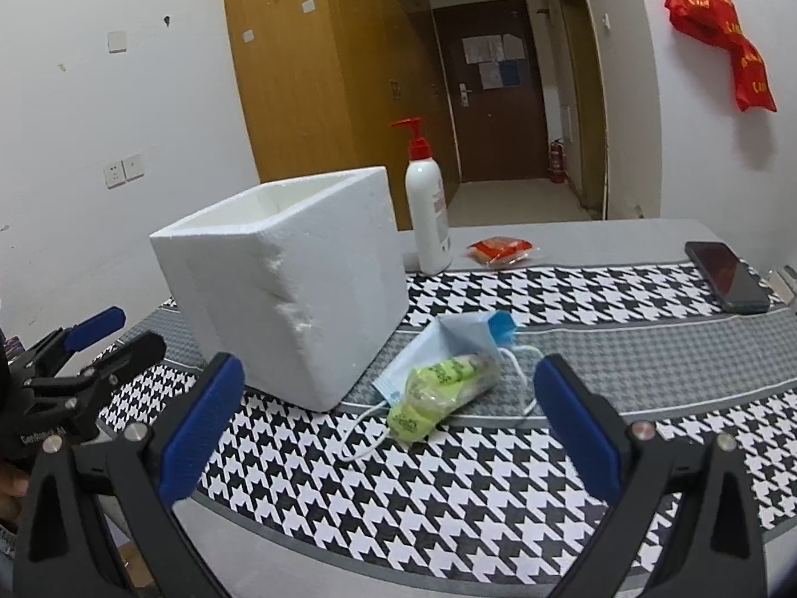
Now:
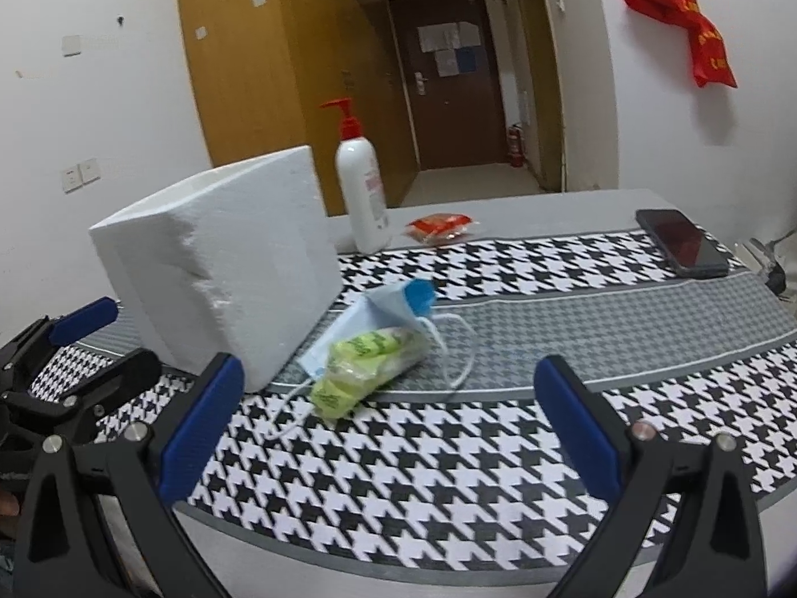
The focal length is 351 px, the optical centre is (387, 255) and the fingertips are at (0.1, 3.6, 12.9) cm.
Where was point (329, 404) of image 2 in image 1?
[408, 428]
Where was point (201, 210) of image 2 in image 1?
[289, 233]
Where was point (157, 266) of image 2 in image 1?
[237, 286]
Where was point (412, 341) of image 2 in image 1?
[486, 368]
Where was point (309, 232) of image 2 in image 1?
[384, 255]
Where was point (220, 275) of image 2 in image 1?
[304, 298]
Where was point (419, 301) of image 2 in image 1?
[499, 331]
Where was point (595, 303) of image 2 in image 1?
[649, 336]
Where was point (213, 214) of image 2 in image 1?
[300, 236]
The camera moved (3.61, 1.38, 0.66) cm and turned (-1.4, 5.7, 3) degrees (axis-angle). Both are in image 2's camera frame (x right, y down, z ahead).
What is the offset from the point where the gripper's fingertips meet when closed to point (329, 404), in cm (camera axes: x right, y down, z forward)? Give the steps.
Match in image 1: (408, 428)
Lens distortion: too large to triangulate
Depth: about 21.4 cm
Right of the camera: about -3.8 cm
Down from the camera: about 9.8 cm
From the fingertips = (right, down, depth) - fingertips = (-3.8, 9.8, 21.4) - (0.1, 3.6, 12.9) = (-3.9, 6.2, 8.5) cm
If I closed now, would that point be between the fingertips? no
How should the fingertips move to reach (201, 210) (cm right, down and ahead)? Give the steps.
Match in image 1: (289, 233)
Lens distortion: too large to triangulate
Depth: about 20.4 cm
Right of the camera: about -12.1 cm
Down from the camera: about -2.9 cm
From the fingertips = (right, down, depth) - fingertips = (-12.1, -2.9, 20.4) - (0.1, 3.6, 12.9) = (-12.2, -6.5, 7.5) cm
If I closed now, would that point be between the fingertips? no
